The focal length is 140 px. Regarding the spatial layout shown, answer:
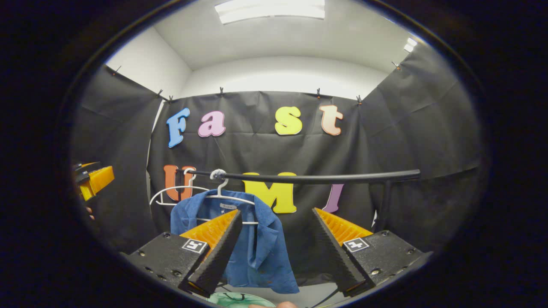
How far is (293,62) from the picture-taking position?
192.6 centimetres

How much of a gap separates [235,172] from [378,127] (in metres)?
1.12

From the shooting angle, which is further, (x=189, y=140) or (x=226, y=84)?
(x=226, y=84)

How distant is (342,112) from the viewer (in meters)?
1.06

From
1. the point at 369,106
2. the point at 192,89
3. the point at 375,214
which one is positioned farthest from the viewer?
the point at 192,89

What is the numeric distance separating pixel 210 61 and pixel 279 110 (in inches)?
76.17

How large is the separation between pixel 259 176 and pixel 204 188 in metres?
0.62

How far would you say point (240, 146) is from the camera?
890mm

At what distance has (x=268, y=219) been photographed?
0.37 metres

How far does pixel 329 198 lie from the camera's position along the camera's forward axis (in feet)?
2.73

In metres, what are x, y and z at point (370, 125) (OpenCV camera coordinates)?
(0.802, -0.304, 0.918)

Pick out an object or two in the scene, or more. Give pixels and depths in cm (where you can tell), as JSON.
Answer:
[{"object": "white hanger", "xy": [220, 187]}, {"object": "black rail", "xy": [317, 177], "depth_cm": 23.4}, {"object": "blue shirt", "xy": [257, 248], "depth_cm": 34.4}]

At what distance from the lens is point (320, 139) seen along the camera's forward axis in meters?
0.94

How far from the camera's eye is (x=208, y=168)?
2.693ft

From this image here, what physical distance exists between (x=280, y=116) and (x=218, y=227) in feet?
3.22

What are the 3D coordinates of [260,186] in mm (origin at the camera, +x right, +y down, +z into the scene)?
(-91, 201, 808)

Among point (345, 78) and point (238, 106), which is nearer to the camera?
point (238, 106)

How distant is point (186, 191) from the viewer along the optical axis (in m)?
0.77
